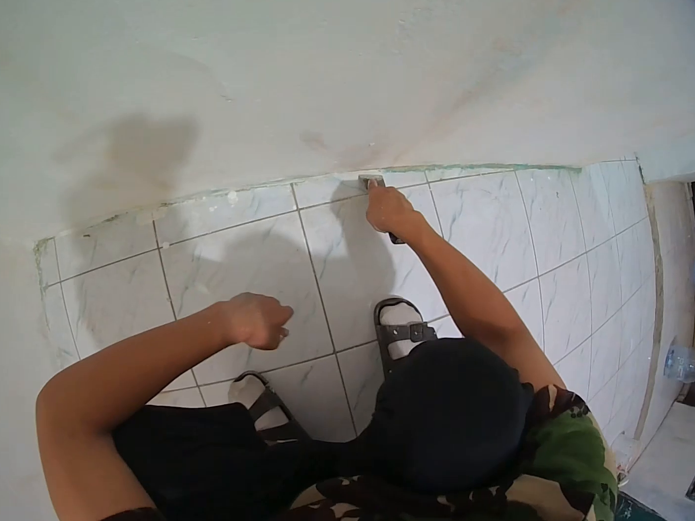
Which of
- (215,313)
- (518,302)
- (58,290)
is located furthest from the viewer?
(518,302)

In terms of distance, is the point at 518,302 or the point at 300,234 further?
the point at 518,302

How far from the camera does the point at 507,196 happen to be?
0.70 metres

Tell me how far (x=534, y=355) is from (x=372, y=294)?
1.219 feet

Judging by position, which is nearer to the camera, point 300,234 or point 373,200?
point 373,200

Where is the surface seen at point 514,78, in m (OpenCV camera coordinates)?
(0.227, -0.237, 0.300)

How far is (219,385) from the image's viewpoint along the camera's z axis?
54.0 centimetres

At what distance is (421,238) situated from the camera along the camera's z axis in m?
0.42

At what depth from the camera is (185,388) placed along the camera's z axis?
53.0cm

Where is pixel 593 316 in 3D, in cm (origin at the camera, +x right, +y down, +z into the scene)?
(87.8, 18.8, 78.9)

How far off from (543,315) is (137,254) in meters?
1.02

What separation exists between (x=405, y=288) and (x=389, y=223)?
21.9 centimetres

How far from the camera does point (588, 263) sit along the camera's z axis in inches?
30.74

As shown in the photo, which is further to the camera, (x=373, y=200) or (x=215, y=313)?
(x=373, y=200)

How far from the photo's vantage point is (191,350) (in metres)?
0.28

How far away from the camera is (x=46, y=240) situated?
0.44 metres

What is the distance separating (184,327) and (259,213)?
33.0 cm

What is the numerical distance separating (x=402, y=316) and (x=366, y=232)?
181mm

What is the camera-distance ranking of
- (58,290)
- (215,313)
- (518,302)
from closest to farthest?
(215,313), (58,290), (518,302)

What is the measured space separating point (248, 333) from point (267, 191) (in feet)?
1.06

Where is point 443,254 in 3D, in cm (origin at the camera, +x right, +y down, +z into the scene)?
(13.4, -0.9, 40.8)

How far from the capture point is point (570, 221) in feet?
2.50

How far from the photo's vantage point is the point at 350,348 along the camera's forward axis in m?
0.60
